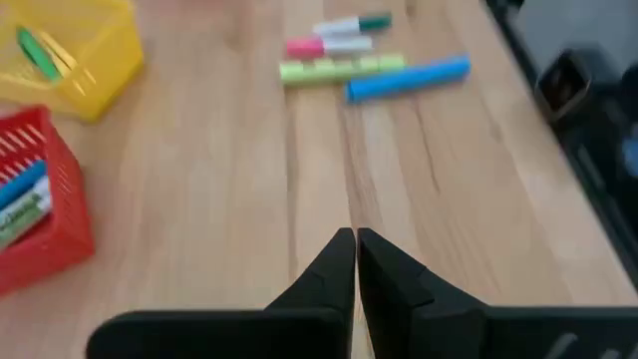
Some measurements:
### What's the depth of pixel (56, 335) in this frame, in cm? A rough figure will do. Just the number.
21

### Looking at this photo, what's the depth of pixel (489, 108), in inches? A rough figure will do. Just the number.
12

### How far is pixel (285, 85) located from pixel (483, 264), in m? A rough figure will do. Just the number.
0.24

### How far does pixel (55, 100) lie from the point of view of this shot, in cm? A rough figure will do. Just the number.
27

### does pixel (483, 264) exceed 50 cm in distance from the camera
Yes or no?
No

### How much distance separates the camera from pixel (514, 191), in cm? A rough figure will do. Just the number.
27

